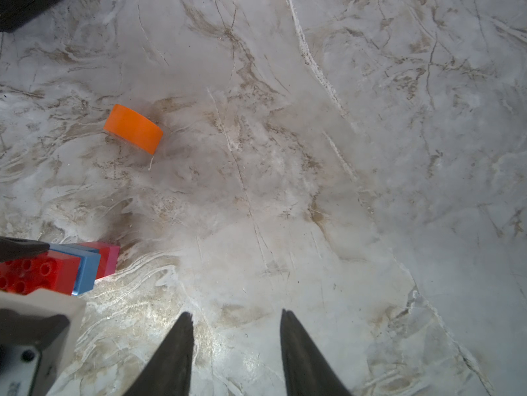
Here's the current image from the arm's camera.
Am I, at my fingertips, closer than 440 mm to the orange rounded dome brick @ (127,122)? (Y/N)
=> Y
